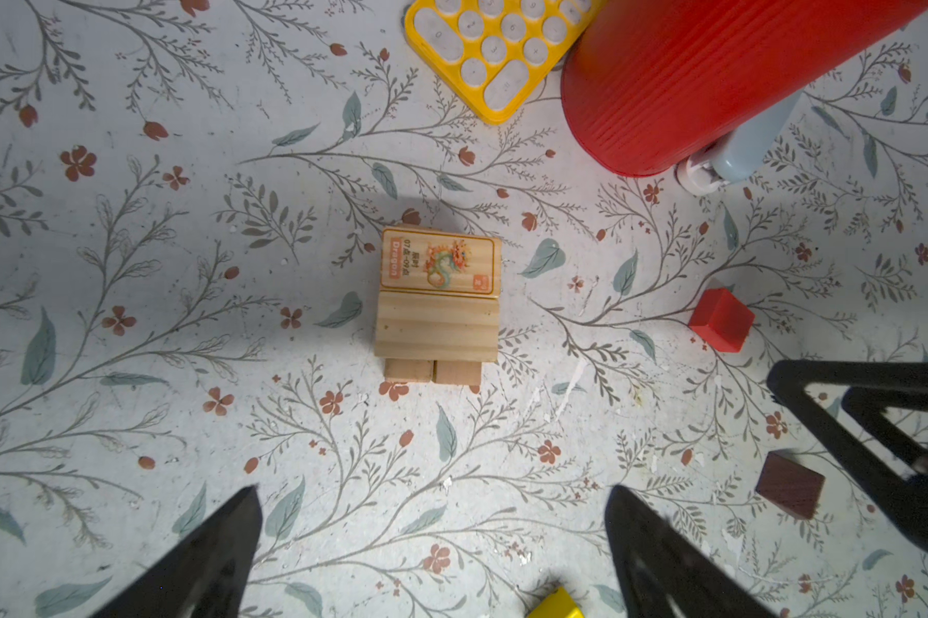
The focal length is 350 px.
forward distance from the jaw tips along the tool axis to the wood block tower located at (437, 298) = 9.1 cm.
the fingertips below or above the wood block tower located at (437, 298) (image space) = Below.
